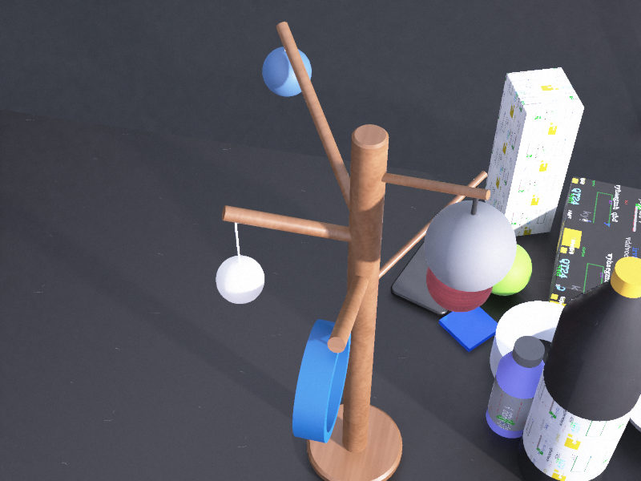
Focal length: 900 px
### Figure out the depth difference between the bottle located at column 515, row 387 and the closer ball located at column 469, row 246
Looks like 278 millimeters.

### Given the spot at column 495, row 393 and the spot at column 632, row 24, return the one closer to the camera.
The spot at column 495, row 393 is closest.

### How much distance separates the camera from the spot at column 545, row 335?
Roughly 1047 millimeters.

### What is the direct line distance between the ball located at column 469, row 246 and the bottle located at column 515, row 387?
They're about 326 millimeters apart.

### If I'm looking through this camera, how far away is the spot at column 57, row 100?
I'd say 2469 millimeters.

